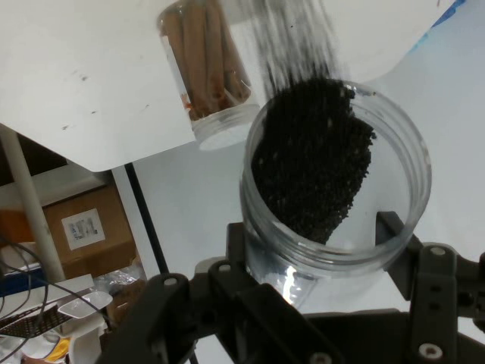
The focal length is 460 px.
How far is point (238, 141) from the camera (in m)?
0.42
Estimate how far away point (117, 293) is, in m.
1.51
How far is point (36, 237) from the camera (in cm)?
111.4
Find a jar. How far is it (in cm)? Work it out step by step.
Pixel: (213, 83)
Opposite edges: (177, 83), (240, 59)
Apparent size = sqrt((240 - 177)^2 + (83 - 59)^2) = 67 px
Real size: about 5.8 cm
Distance = focal length * real size / apparent size = 460 * 5.8 / 67 = 39.8 cm
